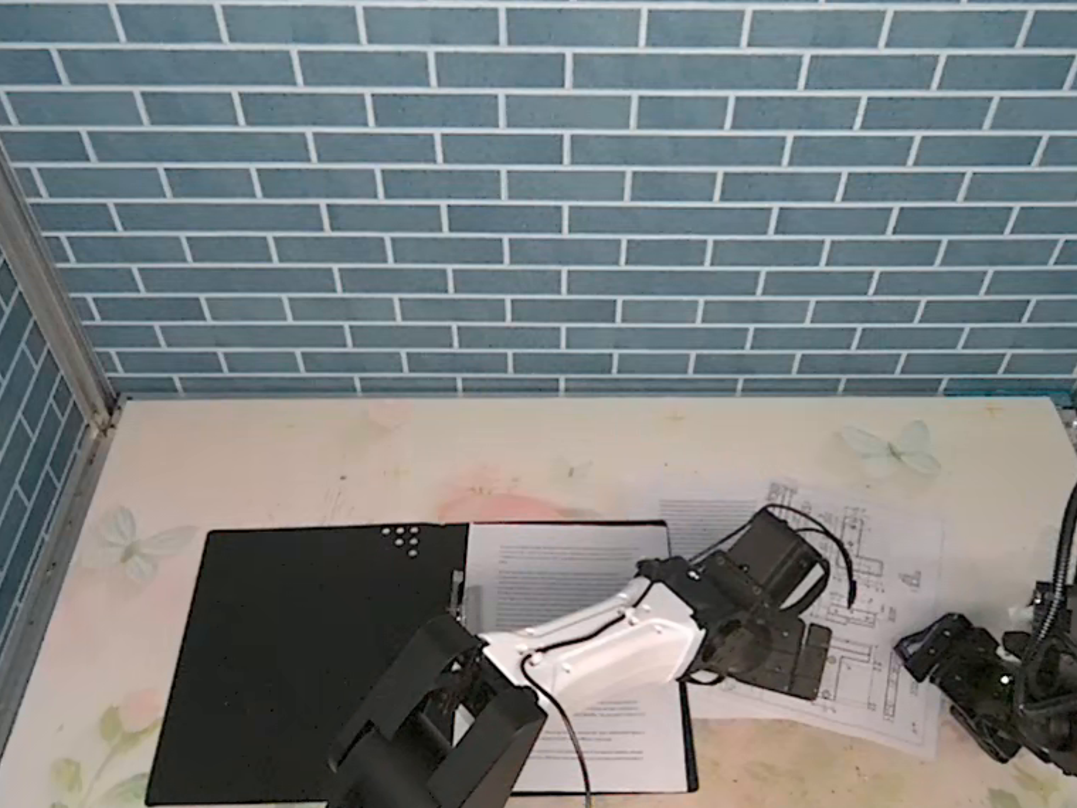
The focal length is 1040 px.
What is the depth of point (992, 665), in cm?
86.9
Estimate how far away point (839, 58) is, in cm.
95.5
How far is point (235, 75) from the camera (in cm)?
97.0
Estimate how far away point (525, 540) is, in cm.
110.7
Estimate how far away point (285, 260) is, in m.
1.129
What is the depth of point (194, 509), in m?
1.134
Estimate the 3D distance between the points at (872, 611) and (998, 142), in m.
0.474
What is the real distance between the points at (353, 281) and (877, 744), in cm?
72.2
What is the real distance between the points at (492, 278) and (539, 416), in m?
0.176
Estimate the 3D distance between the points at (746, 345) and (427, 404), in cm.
38.5
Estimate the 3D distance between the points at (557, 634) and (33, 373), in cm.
79.5
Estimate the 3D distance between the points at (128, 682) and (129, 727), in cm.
4.9
